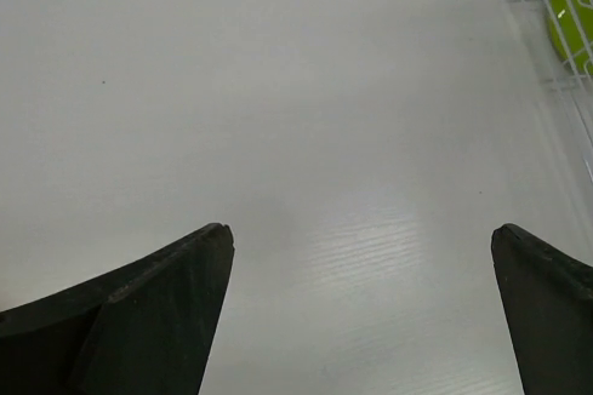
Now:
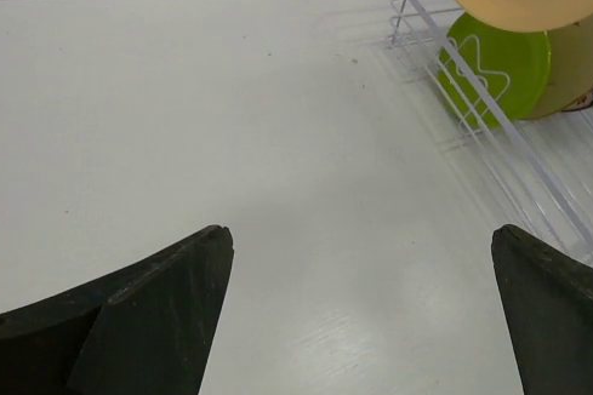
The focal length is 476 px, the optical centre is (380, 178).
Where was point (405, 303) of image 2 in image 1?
[459, 259]
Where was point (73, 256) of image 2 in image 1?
[106, 134]
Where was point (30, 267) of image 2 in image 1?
[59, 138]
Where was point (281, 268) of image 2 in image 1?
[330, 192]
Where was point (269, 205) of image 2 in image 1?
[329, 117]
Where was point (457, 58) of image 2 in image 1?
out of view
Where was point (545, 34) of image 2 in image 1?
out of view
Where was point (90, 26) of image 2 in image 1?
out of view
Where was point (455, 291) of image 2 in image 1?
hidden
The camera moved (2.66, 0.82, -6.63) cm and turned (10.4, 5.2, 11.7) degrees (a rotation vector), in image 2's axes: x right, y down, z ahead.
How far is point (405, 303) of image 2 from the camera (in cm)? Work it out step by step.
Same point in image 1: (459, 259)
Lens distortion: small
With the camera's turn undone = (459, 259) rotated by (-10.4, -5.2, -11.7) degrees = (442, 335)
Shift in x = 442 - 405 = 37 px
Pixels from centre = 442 - 380 = 62 px
Depth = (focal length · move right - pixels from centre · move ahead) / shift = (476 · 2.66 - 62 · (-6.63)) / 37 = (1266.16 - (-411.06)) / 37 = 1677.22 / 37 = 45.3 cm
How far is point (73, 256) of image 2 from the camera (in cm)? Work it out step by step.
Same point in image 1: (106, 134)
Lens distortion: small
With the camera's turn undone = (106, 134) rotated by (-10.4, -5.2, -11.7) degrees = (47, 285)
Shift in y = 285 - 256 = 29 px
Pixels from centre = 285 - 178 = 107 px
Depth = (focal length · move down - pixels from centre · move ahead) / shift = (476 · 0.82 - 107 · (-6.63)) / 29 = (390.32 - (-709.41)) / 29 = 1099.73 / 29 = 37.9 cm
